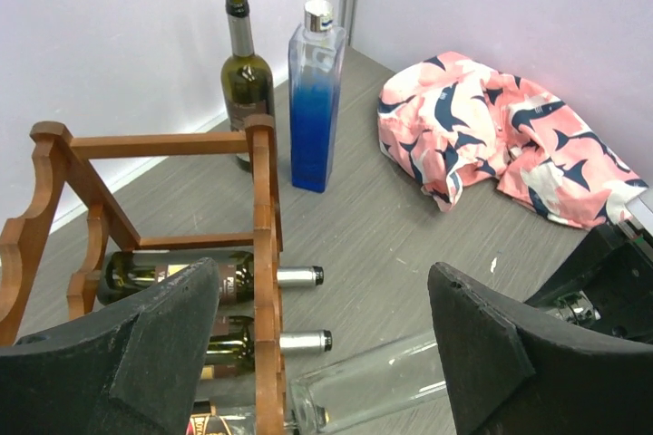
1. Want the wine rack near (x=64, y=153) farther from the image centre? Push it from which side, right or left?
right
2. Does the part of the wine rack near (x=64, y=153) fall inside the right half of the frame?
no
